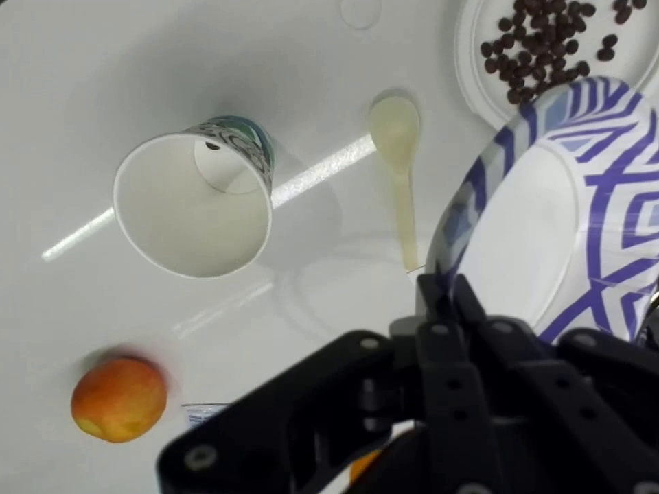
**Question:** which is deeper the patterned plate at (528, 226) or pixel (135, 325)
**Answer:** pixel (135, 325)

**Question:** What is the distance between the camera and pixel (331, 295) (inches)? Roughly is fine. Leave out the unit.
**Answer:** 18

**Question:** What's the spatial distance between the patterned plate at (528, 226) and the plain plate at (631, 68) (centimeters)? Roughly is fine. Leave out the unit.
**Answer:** 23

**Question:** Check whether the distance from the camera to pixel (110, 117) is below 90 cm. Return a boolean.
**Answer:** True

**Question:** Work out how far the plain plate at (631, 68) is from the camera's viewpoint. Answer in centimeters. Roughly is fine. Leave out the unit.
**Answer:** 35

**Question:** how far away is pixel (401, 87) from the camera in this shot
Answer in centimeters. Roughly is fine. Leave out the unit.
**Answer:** 36

